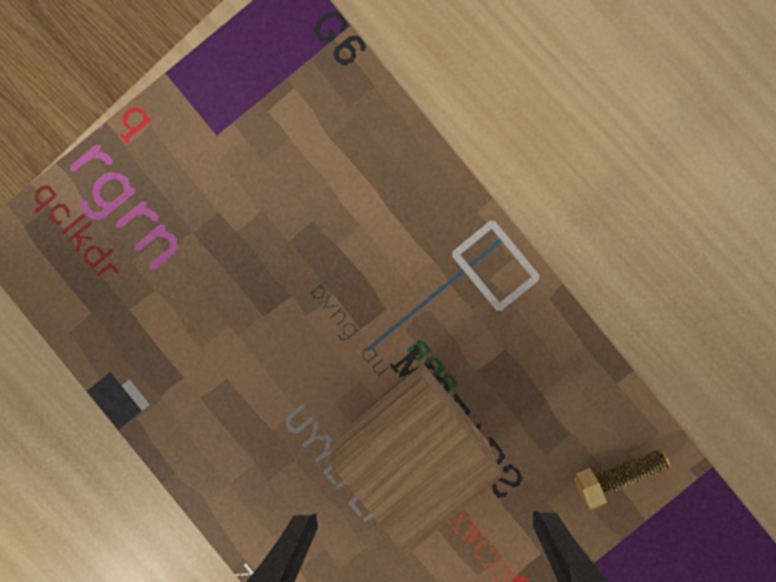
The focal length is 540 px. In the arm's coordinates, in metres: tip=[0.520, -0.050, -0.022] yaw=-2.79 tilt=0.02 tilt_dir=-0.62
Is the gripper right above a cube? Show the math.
Cube: pixel (415, 460)
Spot straight below the gripper: (426, 460)
Error right in the picture ≈ -0.004 m
Error up in the picture ≈ 0.000 m
Picture right, in the arm's axes = (cos(yaw), sin(yaw)) = (cos(-2.79), sin(-2.79)) = (-0.939, -0.344)
Picture up, in the arm's axes = (-sin(yaw), cos(yaw)) = (0.344, -0.939)
Move = error right × picture right + error up × picture up = -0.004 × (-0.939, -0.344) + 0.000 × (0.344, -0.939) = (0.004, 0.001) m
Target = tip + move = (0.520, -0.050) + (0.004, 0.001) = (0.524, -0.049) m
Distance to move = √(0.004² + 0.001²) = 0.004 m
Lined up (within 0.02 m)? 0.004 < 0.02, so yes
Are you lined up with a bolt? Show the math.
Bolt: pixel (618, 477)
Spot straight below the gripper: (426, 460)
Error right in the picture ≈ 0.085 m
Error up in the picture ≈ -0.020 m
Picture right, in the arm's axes = (cos(yaw), sin(yaw)) = (cos(-2.79), sin(-2.79)) = (-0.939, -0.344)
Picture up, in the arm's axes = (-sin(yaw), cos(yaw)) = (0.344, -0.939)
Move = error right × picture right + error up × picture up = 0.085 × (-0.939, -0.344) + (-0.020) × (0.344, -0.939) = (-0.087, -0.010) m
Target = tip + move = (0.520, -0.050) + (-0.087, -0.010) = (0.433, -0.060) m
Distance to move = √((-0.087)² + (-0.010)²) = 0.088 m
Lined up (within 0.02 m)? 0.088 ≥ 0.02, so no
